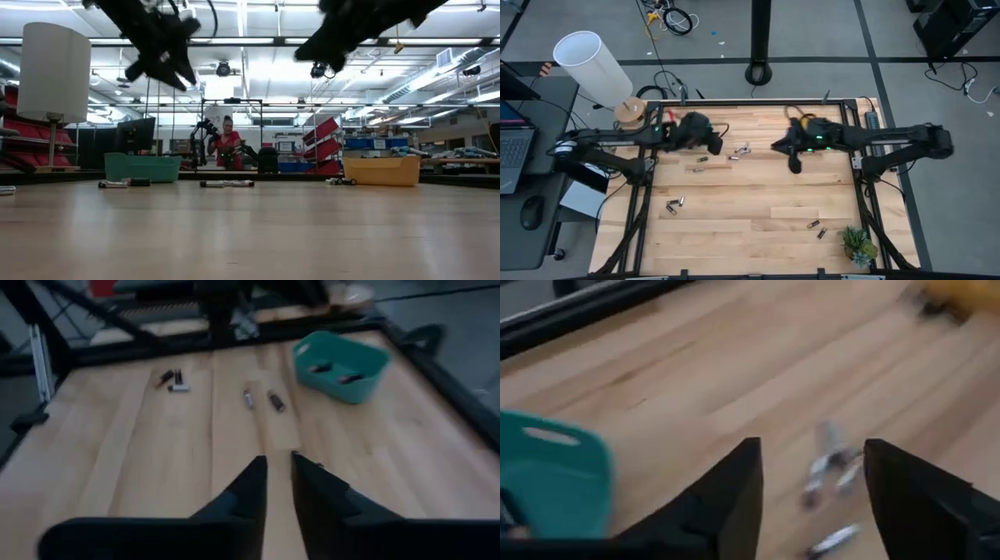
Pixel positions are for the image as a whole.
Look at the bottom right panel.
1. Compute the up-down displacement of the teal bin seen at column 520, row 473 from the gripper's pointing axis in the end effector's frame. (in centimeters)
9.5 centimeters down
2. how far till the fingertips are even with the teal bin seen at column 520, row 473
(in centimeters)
13.8 centimeters
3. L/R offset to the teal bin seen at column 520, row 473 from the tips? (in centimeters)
19.0 centimeters to the left
